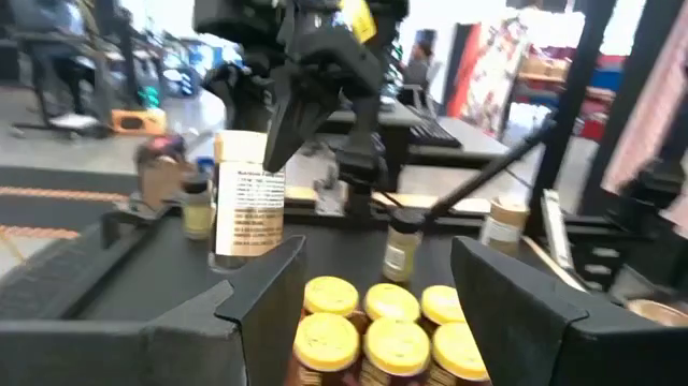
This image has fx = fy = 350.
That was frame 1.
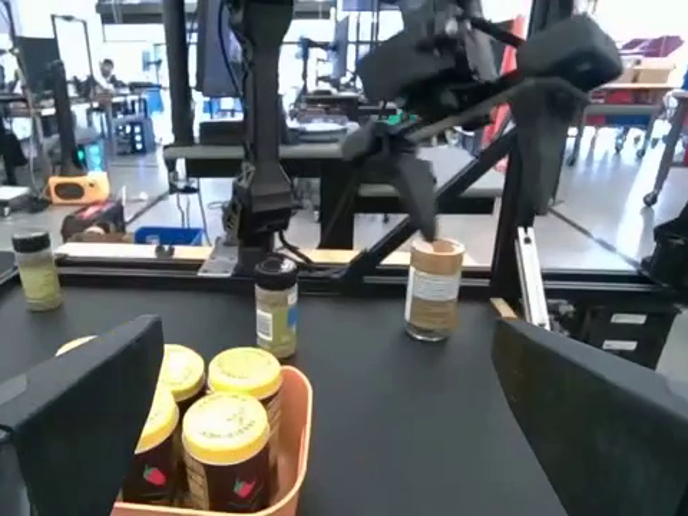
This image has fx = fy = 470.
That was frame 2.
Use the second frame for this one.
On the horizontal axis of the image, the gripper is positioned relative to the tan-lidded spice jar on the right.
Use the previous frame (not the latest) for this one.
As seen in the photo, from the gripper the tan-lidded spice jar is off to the right.
